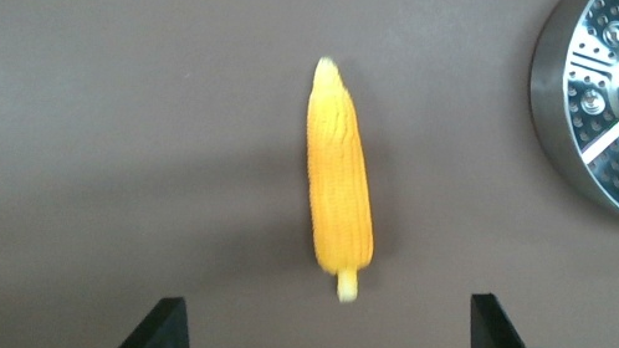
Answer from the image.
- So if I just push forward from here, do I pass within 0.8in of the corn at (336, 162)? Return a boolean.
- true
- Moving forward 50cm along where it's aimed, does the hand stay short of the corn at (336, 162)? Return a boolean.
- false
